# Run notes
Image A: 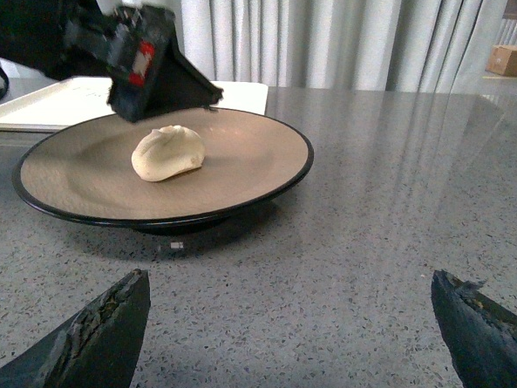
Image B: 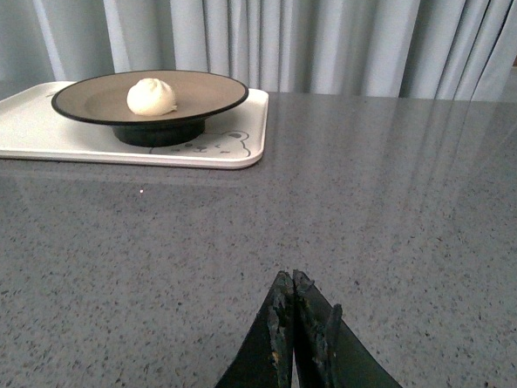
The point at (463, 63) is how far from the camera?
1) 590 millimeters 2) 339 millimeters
1) 590 millimeters
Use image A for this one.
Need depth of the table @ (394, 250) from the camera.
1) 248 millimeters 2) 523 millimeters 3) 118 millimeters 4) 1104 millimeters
1) 248 millimeters
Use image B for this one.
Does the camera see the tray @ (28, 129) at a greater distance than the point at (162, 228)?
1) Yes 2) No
1) Yes
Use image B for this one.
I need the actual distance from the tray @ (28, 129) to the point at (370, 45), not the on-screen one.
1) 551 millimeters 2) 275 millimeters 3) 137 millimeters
1) 551 millimeters
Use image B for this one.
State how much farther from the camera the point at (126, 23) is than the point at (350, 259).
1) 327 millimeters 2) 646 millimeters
1) 327 millimeters
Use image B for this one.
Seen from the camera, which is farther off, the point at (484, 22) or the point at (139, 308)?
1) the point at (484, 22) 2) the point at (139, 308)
1) the point at (484, 22)
